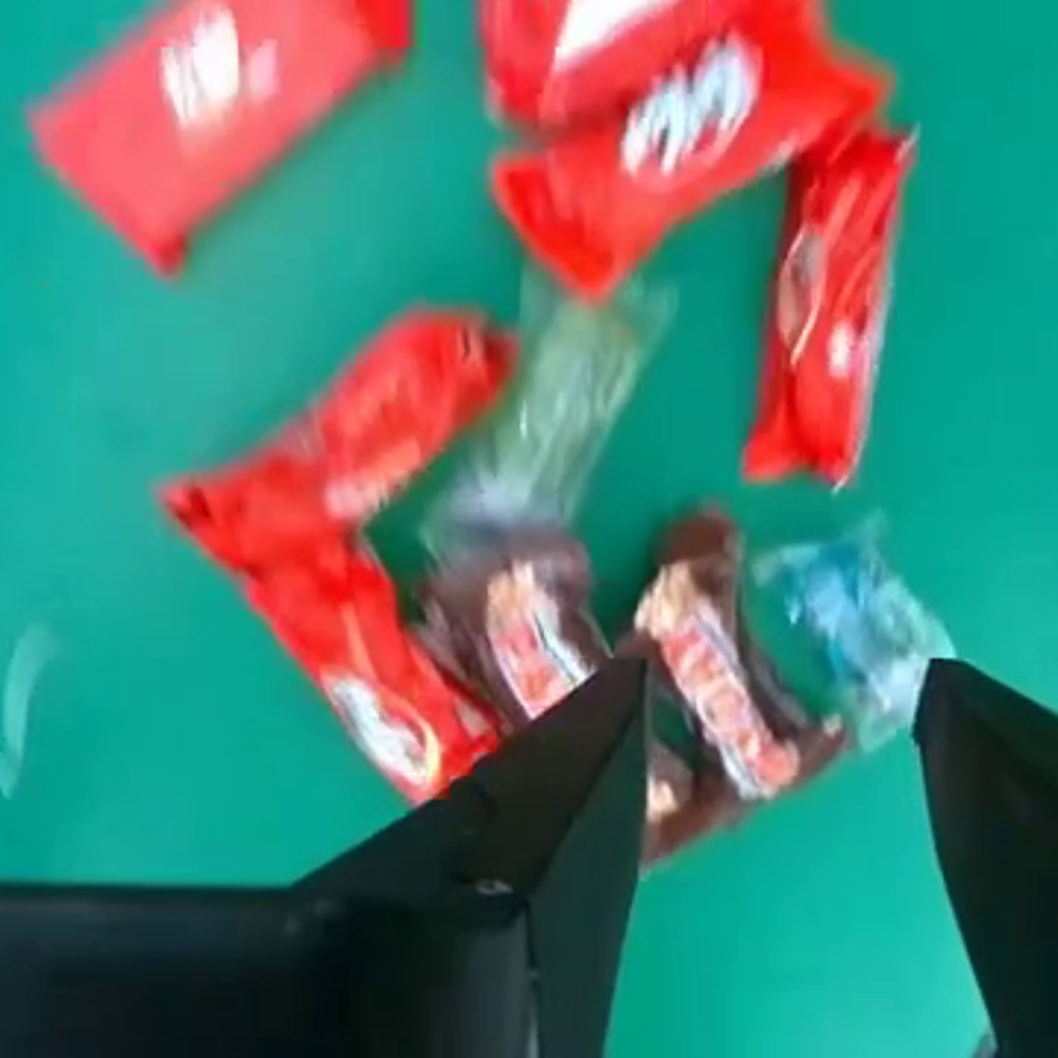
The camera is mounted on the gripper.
Question: Hey, which is nearer the camera, the red candy at (847,177) or the red KitKat wrapper at (227,74)?
Answer: The red KitKat wrapper

Question: Do you know how wide the red candy at (847,177) is?
Answer: 30 millimeters

Question: The red candy at (847,177) — how long is it?
Answer: 85 millimeters

